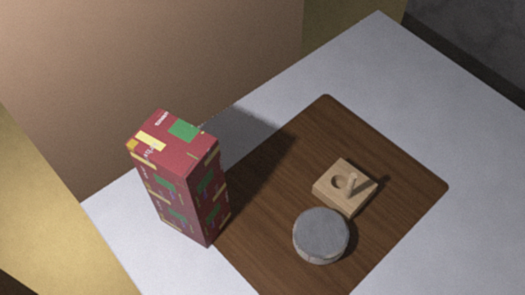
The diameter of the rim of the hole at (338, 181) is 0.026 metres.
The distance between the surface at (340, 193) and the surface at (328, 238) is 0.084 metres.
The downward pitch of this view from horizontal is 57°.
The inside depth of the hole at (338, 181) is 0.019 metres.
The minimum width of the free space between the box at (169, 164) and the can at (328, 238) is 0.105 metres.
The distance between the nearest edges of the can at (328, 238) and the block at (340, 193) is 0.013 metres.
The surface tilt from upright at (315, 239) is 90°.
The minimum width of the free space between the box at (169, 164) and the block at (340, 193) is 0.141 metres.
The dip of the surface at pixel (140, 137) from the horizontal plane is 0°.
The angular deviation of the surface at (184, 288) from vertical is 90°.
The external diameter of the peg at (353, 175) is 0.011 metres.
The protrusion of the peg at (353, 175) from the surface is 0.069 metres.
